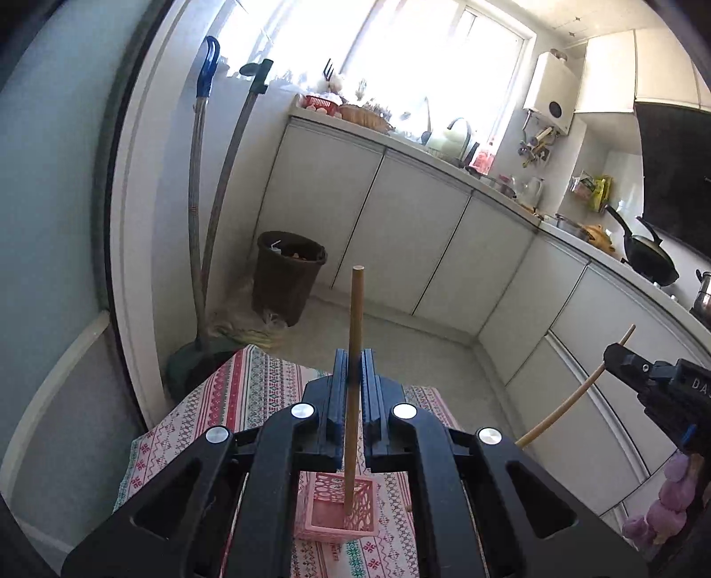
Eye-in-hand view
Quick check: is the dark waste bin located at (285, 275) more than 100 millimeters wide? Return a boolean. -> true
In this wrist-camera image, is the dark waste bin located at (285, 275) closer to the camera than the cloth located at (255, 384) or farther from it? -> farther
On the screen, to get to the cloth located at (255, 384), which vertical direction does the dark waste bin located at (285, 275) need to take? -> down
